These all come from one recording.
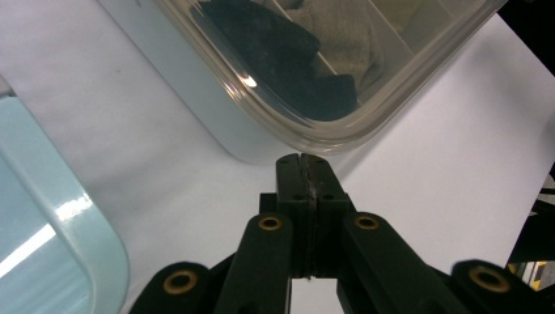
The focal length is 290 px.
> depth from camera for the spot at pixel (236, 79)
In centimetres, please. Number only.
10.4
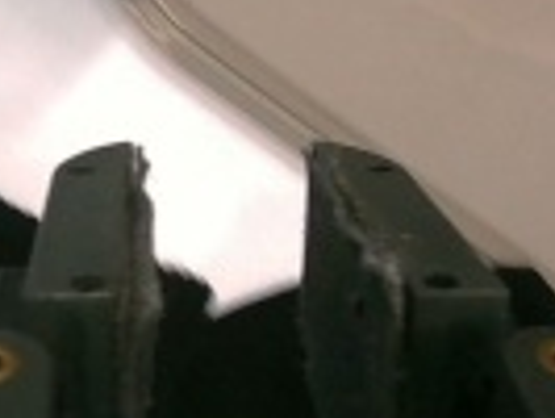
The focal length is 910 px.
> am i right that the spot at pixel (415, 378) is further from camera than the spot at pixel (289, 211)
no
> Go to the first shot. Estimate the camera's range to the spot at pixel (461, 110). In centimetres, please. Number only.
25.9
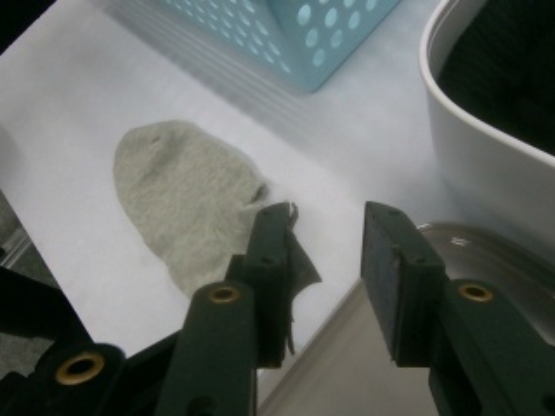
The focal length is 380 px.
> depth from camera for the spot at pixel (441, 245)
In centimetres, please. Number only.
16.7
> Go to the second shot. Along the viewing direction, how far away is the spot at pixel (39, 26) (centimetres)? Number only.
18.9
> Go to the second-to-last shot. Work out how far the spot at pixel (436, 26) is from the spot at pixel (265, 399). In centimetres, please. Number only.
10.8
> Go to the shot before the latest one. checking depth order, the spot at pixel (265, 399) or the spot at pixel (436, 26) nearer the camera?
spot at pixel (265, 399)
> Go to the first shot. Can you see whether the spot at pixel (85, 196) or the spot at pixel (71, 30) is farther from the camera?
spot at pixel (71, 30)
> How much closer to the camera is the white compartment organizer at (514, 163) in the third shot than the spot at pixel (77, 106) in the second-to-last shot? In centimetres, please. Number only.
7.5
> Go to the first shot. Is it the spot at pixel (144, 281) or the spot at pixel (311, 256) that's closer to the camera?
spot at pixel (311, 256)
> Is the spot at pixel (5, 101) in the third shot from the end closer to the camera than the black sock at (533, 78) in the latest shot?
yes
